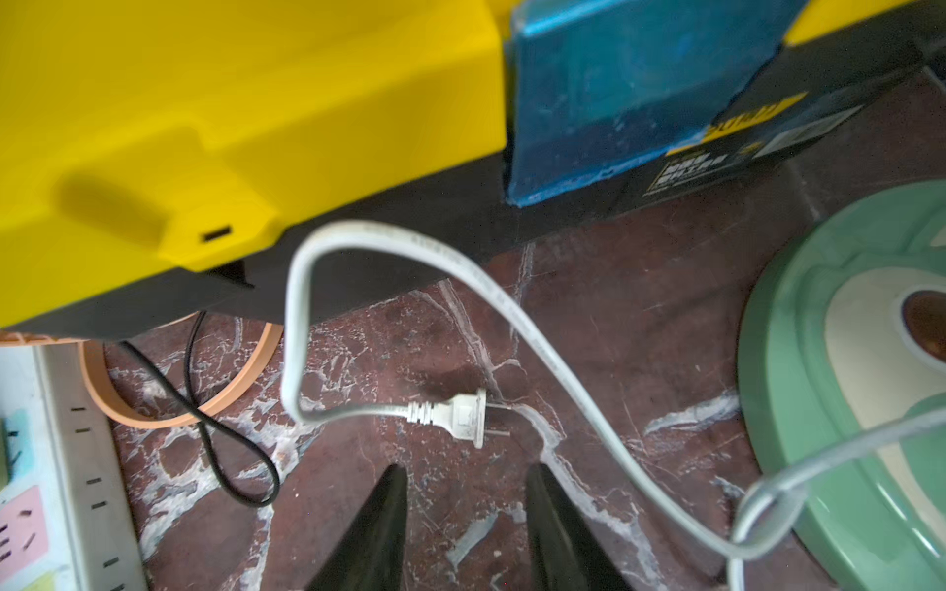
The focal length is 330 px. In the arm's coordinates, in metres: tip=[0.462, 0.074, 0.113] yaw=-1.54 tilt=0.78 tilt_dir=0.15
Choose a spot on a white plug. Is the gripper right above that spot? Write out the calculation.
White plug: pixel (461, 412)
Where the gripper would land: (486, 445)
Error right in the picture ≈ -0.012 m
Error up in the picture ≈ 0.015 m
Picture right, in the arm's axes = (cos(yaw), sin(yaw)) = (cos(-1.54), sin(-1.54)) = (0.031, -1.000)
Picture up, in the arm's axes = (-sin(yaw), cos(yaw)) = (1.000, 0.031)
Move = error right × picture right + error up × picture up = -0.012 × (0.031, -1.000) + 0.015 × (1.000, 0.031) = (0.015, 0.012) m
Goal = tip + move = (0.462, 0.074) + (0.015, 0.012) = (0.477, 0.086) m
Distance to move = √(0.015² + 0.012²) = 0.019 m
Lined up (within 0.02 m)? 0.019 < 0.02, so yes
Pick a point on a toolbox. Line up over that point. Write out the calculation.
Toolbox: pixel (246, 117)
Where the gripper would land: (486, 445)
Error right in the picture ≈ -0.033 m
Error up in the picture ≈ 0.063 m
Picture right, in the arm's axes = (cos(yaw), sin(yaw)) = (cos(-1.54), sin(-1.54)) = (0.031, -1.000)
Picture up, in the arm's axes = (-sin(yaw), cos(yaw)) = (1.000, 0.031)
Move = error right × picture right + error up × picture up = -0.033 × (0.031, -1.000) + 0.063 × (1.000, 0.031) = (0.062, 0.035) m
Goal = tip + move = (0.462, 0.074) + (0.062, 0.035) = (0.524, 0.109) m
Distance to move = √(0.062² + 0.035²) = 0.071 m
Lined up already (within 0.02 m)? 0.071 ≥ 0.02, so no
